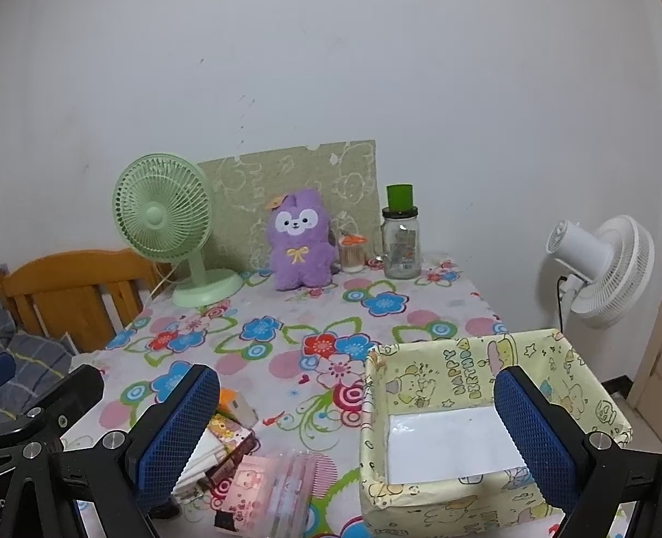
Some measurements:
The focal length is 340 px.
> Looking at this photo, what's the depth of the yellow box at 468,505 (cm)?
15.6
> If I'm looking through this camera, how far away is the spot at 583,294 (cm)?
63.6
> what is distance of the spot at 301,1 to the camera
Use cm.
59.9
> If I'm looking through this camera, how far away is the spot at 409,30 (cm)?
61.7
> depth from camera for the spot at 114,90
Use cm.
67.7
